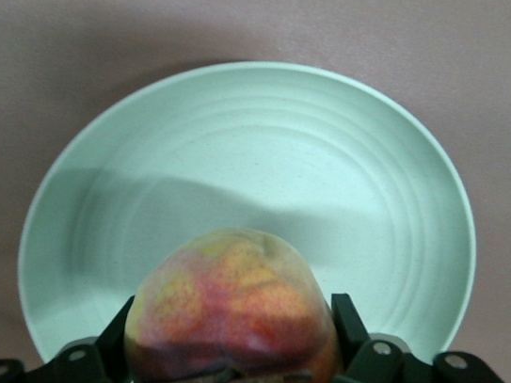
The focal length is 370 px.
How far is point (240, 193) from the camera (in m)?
0.182
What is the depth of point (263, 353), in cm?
10.2
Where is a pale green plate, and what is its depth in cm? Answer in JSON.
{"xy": [295, 151], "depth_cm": 17.8}
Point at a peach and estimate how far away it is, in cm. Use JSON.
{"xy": [236, 300], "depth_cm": 10.8}
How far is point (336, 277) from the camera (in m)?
0.200
